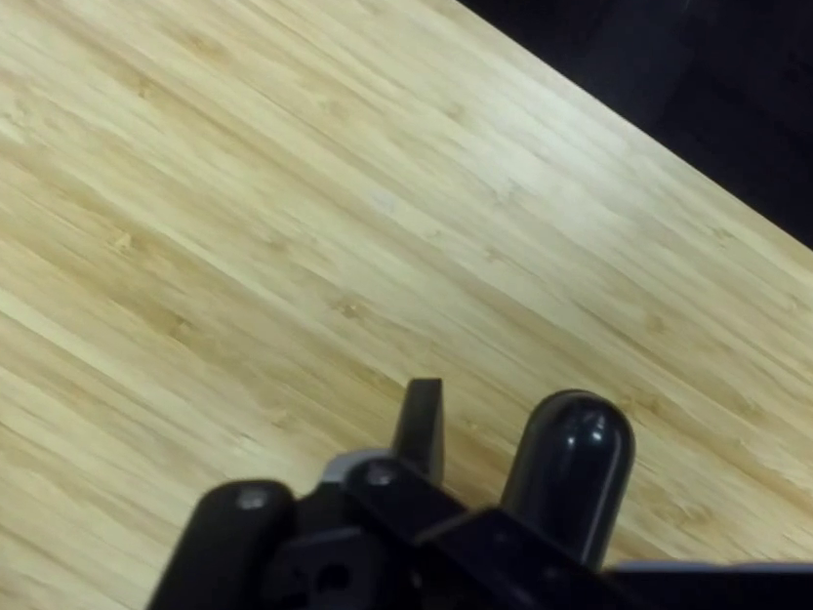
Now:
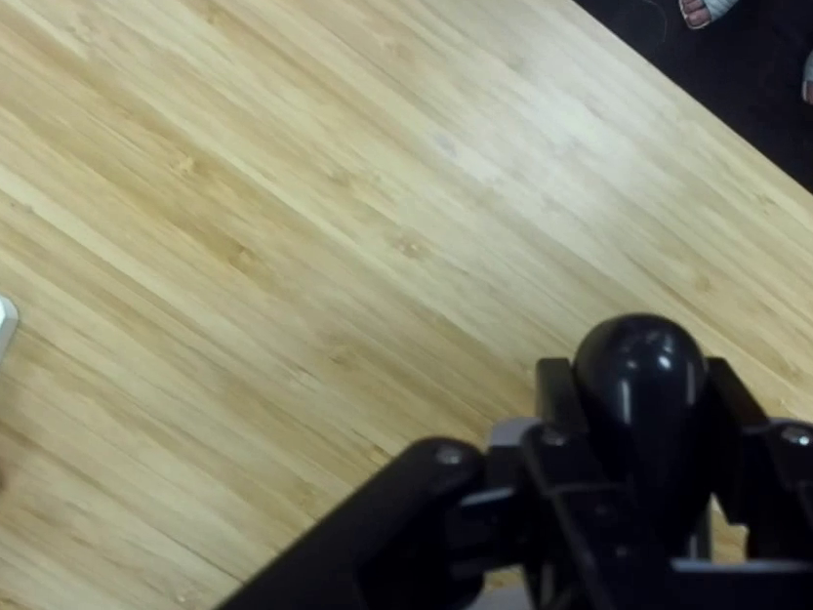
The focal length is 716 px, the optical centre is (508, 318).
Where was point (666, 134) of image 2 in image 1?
[614, 171]
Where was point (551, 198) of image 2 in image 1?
[494, 247]
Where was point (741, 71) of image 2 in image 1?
[771, 34]
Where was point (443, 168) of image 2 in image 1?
[381, 225]
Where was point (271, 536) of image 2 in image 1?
hidden
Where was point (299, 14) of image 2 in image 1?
[229, 79]
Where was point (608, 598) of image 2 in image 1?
on the gripper
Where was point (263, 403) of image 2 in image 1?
[207, 471]
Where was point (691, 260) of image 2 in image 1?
[642, 301]
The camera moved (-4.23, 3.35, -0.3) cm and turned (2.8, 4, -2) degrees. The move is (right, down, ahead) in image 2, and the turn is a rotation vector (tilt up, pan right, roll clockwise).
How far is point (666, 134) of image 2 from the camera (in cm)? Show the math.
Same point in image 1: (614, 171)
Lens distortion: small
With the camera's turn undone = (614, 171) rotated by (-2.8, -4, 2) degrees = (567, 211)
Disparity in x = 567 - 666 = -99 px
Pixels from centre = 567 - 508 = 59 px
Depth = (focal length * move right - pixels from centre * move ahead) / disparity = (716 * (-4.23) - 59 * (-0.3)) / (-99) = (-3028.68 - (-17.7)) / (-99) = -3010.98 / (-99) = 30.4 cm
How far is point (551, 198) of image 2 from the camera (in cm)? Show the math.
Same point in image 1: (494, 247)
Lens distortion: small
With the camera's turn undone = (494, 247) rotated by (-2.8, -4, 2) degrees = (446, 281)
Disparity in x = 446 - 551 = -105 px
Pixels from centre = 446 - 508 = -62 px
Depth = (focal length * move right - pixels from centre * move ahead) / disparity = (716 * (-4.23) - (-62) * (-0.3)) / (-105) = (-3028.68 - 18.6) / (-105) = -3047.28 / (-105) = 29.0 cm
